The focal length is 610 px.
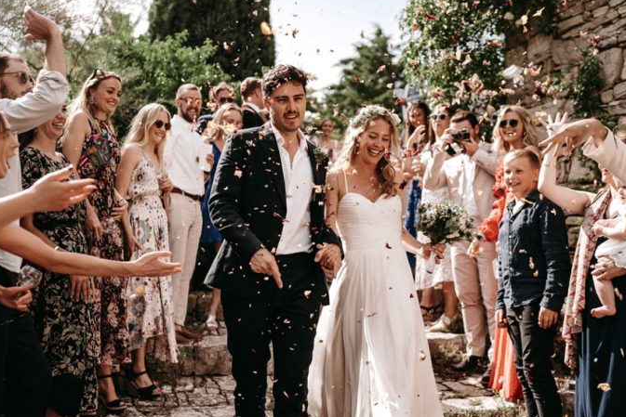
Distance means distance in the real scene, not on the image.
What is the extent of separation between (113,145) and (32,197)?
2.65 metres

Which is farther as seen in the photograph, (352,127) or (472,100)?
(472,100)

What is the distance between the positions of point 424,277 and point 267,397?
2509 millimetres

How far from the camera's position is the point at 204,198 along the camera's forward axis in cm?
634

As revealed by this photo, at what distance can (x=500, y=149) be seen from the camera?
531 centimetres

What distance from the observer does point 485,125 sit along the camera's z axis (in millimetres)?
7548

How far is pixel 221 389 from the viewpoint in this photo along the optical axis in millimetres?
4765

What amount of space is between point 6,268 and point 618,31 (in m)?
6.33

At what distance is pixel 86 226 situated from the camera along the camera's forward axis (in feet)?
12.5

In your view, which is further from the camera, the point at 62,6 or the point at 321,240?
the point at 62,6

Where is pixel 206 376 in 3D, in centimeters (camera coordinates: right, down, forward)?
(-89, 142, 508)

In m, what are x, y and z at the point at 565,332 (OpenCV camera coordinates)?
(1.54, 0.76, 3.78)

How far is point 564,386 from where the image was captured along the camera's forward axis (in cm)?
499

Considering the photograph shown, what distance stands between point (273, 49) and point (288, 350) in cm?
984

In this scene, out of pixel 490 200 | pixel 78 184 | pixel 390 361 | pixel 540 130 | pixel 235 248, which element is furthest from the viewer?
pixel 540 130

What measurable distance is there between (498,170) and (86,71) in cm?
611

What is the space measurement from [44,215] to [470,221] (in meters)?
3.03

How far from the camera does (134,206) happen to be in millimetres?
4712

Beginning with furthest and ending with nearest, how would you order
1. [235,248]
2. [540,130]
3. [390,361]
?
[540,130]
[390,361]
[235,248]

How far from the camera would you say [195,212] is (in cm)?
562

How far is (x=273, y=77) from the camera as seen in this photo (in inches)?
136

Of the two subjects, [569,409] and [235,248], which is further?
[569,409]

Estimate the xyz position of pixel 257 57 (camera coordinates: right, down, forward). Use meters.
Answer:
(-1.10, -2.98, 11.91)
